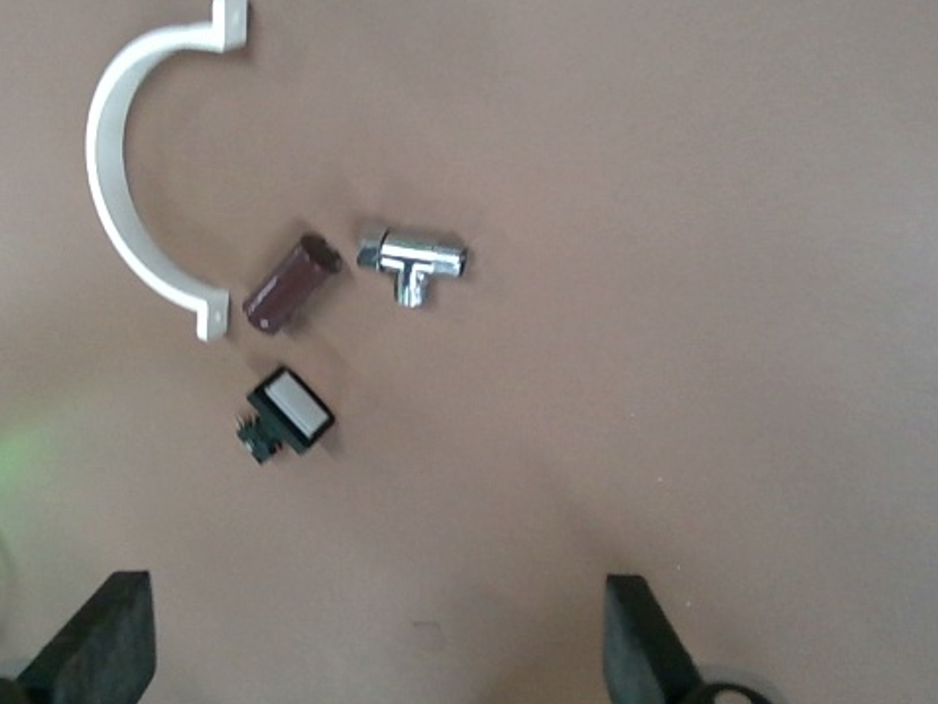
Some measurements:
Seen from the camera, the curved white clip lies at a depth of 40.0 cm.
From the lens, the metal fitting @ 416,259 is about 40.8 cm away.
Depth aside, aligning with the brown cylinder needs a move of 5.3 cm left and 7.6 cm up.
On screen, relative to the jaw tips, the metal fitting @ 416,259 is higher.
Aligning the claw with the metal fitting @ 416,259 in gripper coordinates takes 0.5 cm right and 7.7 cm up.
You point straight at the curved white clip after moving 9.5 cm left and 19.5 cm up.
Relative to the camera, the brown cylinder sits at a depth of 42.6 cm.
